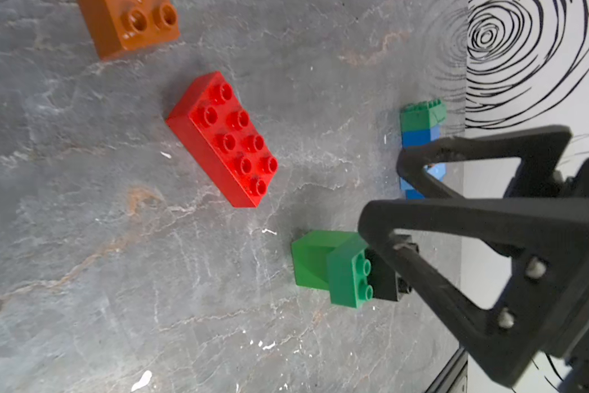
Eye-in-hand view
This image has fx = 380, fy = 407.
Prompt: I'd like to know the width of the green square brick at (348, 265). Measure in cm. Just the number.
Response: 3

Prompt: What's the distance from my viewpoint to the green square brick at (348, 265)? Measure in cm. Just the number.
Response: 23

